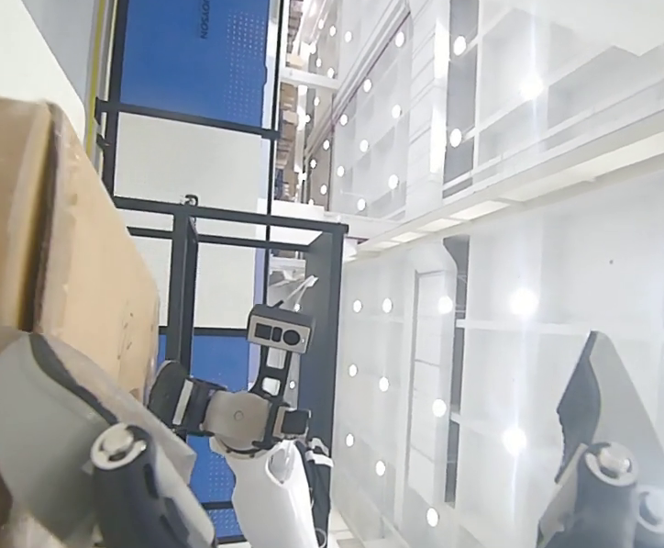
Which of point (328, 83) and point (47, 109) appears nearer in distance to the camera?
point (47, 109)

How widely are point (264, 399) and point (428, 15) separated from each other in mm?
5554

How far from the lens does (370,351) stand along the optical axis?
6399 millimetres

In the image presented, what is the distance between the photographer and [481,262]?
5343mm

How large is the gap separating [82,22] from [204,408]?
298.0 centimetres

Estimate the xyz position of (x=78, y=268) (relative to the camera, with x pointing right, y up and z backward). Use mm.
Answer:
(-76, 1, -138)

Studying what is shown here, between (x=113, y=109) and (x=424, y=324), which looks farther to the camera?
(x=424, y=324)

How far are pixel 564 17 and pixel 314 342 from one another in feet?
13.276

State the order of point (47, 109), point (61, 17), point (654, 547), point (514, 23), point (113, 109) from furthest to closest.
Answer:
point (514, 23)
point (113, 109)
point (61, 17)
point (47, 109)
point (654, 547)

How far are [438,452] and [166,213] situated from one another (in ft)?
17.381

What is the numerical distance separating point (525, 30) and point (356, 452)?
5720 millimetres

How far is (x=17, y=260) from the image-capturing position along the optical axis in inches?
4.51

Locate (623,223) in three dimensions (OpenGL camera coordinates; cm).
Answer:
(290.3, 52.2, -415.6)

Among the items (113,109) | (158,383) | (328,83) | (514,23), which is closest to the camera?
(158,383)

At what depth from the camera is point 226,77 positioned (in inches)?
123.29

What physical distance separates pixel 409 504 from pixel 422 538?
0.463 m

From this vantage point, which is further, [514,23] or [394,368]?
[394,368]

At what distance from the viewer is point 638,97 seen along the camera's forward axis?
155.80 inches

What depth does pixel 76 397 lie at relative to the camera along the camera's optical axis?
0.089m

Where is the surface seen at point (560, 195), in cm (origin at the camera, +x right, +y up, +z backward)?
(252.4, 88.3, -471.6)

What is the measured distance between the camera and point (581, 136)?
4335 millimetres

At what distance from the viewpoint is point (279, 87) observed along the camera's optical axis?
10.633 ft

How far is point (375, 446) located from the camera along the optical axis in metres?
6.190
